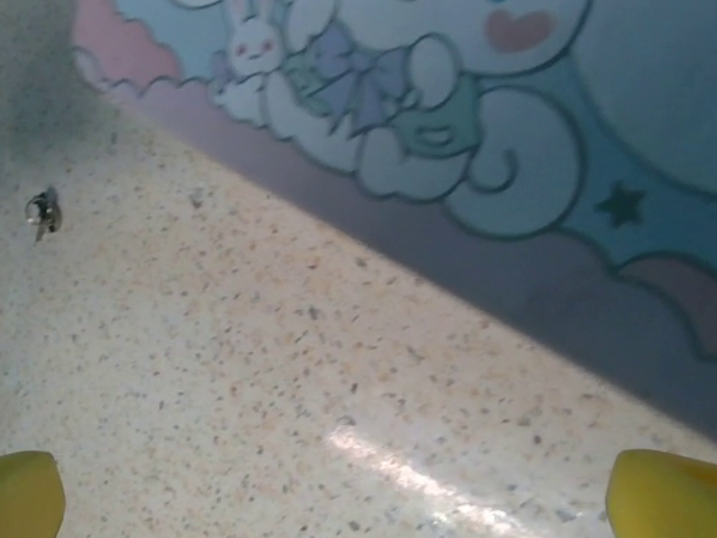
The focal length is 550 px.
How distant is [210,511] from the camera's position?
226mm

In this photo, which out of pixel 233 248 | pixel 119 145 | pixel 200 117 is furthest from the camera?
pixel 119 145

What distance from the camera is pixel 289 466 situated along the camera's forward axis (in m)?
0.202

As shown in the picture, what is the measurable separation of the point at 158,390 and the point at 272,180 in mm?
169

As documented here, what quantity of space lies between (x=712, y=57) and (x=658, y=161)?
0.51 inches

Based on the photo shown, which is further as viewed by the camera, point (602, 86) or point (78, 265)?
point (78, 265)

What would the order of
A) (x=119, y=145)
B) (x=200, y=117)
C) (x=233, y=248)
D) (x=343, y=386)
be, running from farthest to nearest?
(x=119, y=145), (x=233, y=248), (x=343, y=386), (x=200, y=117)

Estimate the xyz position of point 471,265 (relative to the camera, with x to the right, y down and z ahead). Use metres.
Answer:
(0.017, -0.001, 0.086)

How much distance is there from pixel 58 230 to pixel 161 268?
0.277ft

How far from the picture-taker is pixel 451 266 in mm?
87

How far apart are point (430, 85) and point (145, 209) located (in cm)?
18.5

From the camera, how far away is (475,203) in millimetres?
85

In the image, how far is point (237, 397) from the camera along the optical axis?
0.704ft

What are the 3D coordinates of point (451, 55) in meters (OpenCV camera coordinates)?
(0.014, -0.032, 0.085)

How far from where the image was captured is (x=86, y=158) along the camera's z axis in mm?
262

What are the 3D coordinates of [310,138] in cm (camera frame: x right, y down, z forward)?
(-0.9, -2.4, 10.0)

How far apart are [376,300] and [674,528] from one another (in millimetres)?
110

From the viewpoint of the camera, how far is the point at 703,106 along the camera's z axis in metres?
0.069

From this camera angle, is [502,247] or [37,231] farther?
[37,231]

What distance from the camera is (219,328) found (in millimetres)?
218

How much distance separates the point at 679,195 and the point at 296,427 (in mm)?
158

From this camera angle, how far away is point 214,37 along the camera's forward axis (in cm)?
11.0
